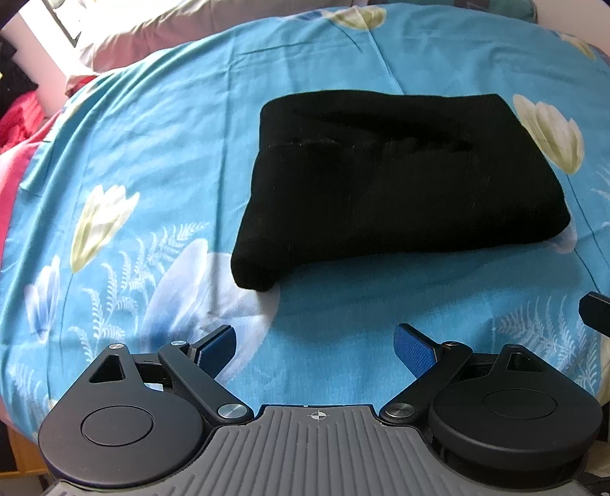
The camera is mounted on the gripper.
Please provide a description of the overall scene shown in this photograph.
A folded black cloth item lies on a blue sheet patterned with pale flowers and fern-like fronds. Black and grey gripper parts occupy the lower edge of the view, and other fabrics are partly visible along the upper and left edges.

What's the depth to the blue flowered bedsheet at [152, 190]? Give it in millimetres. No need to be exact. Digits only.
289

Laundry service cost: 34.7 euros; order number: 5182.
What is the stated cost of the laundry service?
34.7 euros

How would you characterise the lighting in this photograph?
Bright and fairly even

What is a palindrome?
A palindrome is a word or phrase that reads the same forwards and backwards, such as "level".

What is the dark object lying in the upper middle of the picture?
A folded black cloth item

